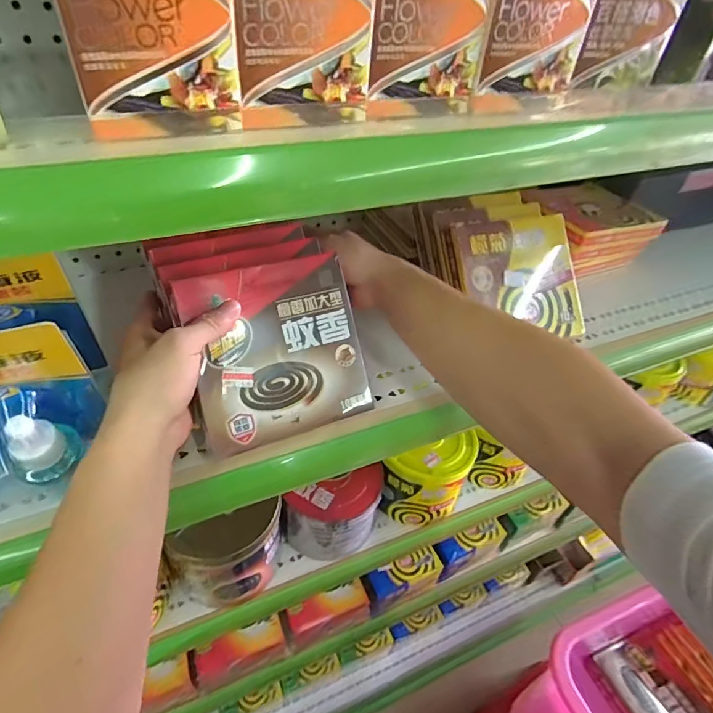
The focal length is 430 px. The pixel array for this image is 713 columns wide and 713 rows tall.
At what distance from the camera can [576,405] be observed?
0.962 ft

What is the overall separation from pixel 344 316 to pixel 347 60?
0.198 m

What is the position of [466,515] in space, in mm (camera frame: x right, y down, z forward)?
(148, 219, 637)

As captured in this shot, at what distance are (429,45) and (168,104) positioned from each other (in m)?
0.131

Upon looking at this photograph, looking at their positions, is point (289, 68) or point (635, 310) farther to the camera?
point (635, 310)

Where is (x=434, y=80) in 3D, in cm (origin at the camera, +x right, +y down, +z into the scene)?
(4.0, -14.6, 22.5)

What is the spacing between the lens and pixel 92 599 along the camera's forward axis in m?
0.225

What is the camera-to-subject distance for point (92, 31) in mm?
149

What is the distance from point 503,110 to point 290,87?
0.127 metres

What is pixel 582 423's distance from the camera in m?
0.292

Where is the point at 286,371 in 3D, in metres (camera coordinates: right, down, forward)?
(-0.058, 0.010, 0.343)

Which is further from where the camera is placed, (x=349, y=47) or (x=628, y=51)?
(x=628, y=51)

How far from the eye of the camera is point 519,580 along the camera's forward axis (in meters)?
1.209

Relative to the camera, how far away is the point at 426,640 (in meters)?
1.148

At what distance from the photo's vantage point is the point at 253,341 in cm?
33.3

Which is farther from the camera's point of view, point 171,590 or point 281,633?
point 281,633

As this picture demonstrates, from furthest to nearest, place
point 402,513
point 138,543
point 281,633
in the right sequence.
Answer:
point 281,633, point 402,513, point 138,543

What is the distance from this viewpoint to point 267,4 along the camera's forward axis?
17.0 cm

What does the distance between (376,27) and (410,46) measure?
0.070 feet

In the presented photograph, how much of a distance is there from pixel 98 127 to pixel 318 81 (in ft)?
0.335

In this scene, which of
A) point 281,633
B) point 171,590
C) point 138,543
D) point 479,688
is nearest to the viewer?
point 138,543

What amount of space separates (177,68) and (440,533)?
24.66 inches

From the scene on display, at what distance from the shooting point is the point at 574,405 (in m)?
0.294
